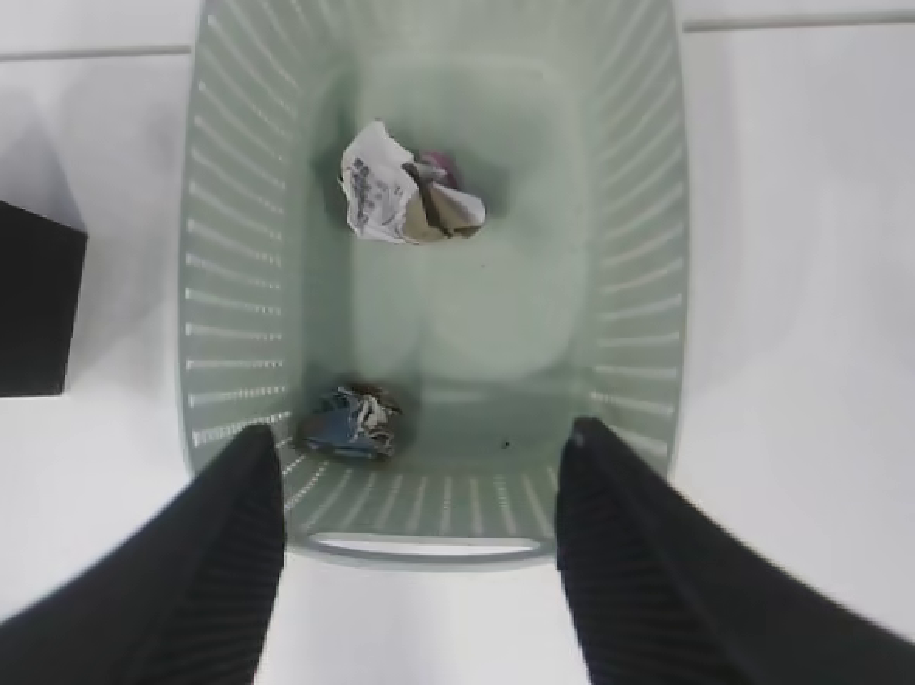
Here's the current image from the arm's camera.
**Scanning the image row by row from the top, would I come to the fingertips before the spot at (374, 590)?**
Yes.

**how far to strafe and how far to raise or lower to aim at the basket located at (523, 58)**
Right by 0.052 meters, up by 0.025 meters.

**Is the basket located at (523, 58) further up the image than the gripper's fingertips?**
Yes.

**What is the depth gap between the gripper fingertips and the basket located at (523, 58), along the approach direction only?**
0.241 meters.

